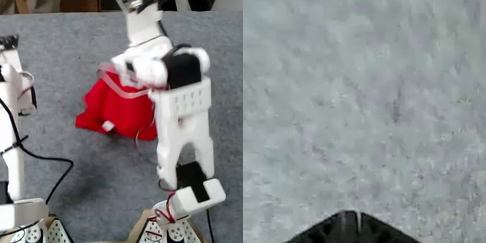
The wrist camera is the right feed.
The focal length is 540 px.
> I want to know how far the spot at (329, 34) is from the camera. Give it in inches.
about 8.5 in
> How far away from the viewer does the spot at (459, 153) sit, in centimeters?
about 22.6 cm
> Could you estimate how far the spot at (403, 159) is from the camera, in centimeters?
about 22.7 cm
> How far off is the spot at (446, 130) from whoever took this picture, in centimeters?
about 22.4 cm
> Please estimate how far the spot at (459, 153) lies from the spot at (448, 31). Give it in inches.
about 2.0 in
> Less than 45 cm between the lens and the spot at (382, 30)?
yes
